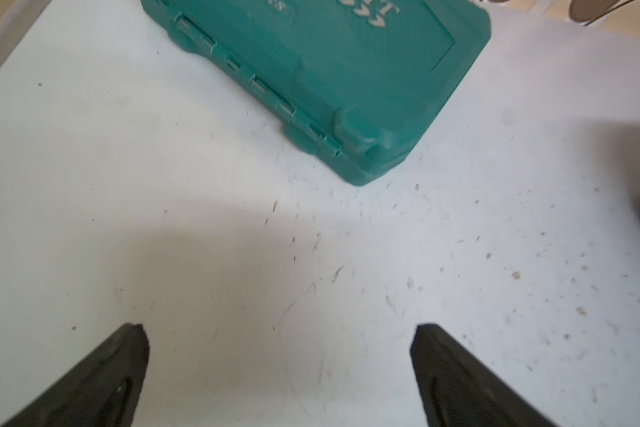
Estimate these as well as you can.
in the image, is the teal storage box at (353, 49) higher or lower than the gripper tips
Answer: higher
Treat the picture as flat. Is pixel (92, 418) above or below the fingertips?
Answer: below
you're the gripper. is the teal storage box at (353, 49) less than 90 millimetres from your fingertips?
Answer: no
